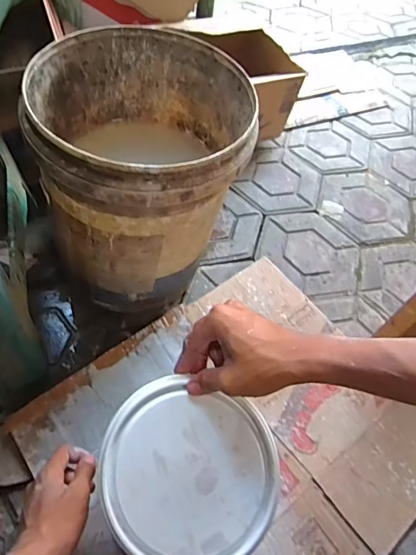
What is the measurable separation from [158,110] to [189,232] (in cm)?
26.5

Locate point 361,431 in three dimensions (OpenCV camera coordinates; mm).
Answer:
(231, 226, 751)

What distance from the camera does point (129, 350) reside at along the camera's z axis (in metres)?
0.72

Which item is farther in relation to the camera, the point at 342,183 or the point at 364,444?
the point at 342,183

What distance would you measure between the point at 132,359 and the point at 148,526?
286 mm

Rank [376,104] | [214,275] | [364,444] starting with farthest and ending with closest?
[376,104] → [214,275] → [364,444]

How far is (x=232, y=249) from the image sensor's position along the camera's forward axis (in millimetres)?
900

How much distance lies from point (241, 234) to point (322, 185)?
263 millimetres

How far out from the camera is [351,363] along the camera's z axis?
0.40m

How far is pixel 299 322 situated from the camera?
0.83 m

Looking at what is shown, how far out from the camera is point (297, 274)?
88.8 centimetres

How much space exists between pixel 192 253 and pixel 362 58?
1.06m

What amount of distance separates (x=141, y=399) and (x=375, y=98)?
1121 millimetres

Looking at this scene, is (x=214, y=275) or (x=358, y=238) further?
(x=358, y=238)

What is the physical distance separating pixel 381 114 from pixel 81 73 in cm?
88.9

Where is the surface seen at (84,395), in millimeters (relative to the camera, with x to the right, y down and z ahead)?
(-188, 171, 687)

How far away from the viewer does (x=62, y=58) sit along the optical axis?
1.947 feet

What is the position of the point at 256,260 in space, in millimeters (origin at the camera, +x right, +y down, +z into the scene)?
(91, -39, 888)

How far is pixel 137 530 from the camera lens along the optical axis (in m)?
0.46

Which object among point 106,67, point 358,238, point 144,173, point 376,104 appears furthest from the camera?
point 376,104

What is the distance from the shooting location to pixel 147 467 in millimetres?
469

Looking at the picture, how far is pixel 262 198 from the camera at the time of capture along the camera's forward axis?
0.99 metres

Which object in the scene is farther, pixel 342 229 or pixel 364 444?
pixel 342 229
